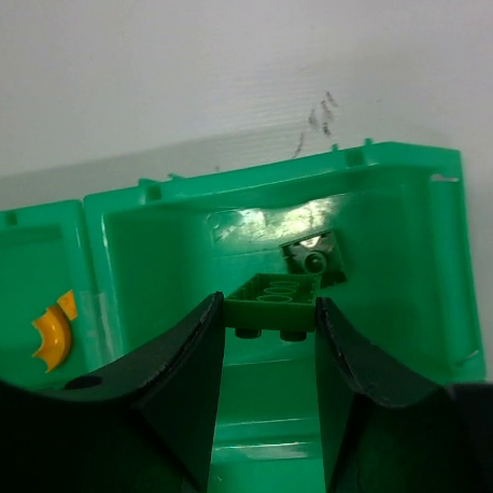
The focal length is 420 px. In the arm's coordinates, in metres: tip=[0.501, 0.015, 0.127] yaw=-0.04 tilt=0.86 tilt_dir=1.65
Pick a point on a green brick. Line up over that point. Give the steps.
Green brick: pixel (272, 297)
Where the gripper would land: (270, 303)
Gap right in the picture ≈ 0.000 m
Gap up in the picture ≈ 0.002 m
Picture right, in the arm's axes = (cos(yaw), sin(yaw)) = (cos(-0.04), sin(-0.04)) = (0.999, -0.040)
Picture up, in the arm's axes = (-sin(yaw), cos(yaw)) = (0.040, 0.999)
Move = gap right × picture right + gap up × picture up = 0.000 × (0.999, -0.040) + 0.002 × (0.040, 0.999) = (0.000, 0.002) m
Goal = tip + move = (0.501, 0.015) + (0.000, 0.002) = (0.501, 0.017) m
Distance to move = √(0.000² + 0.002²) = 0.002 m
Lined up to begin with (within 0.02 m)? 0.002 < 0.02, so yes
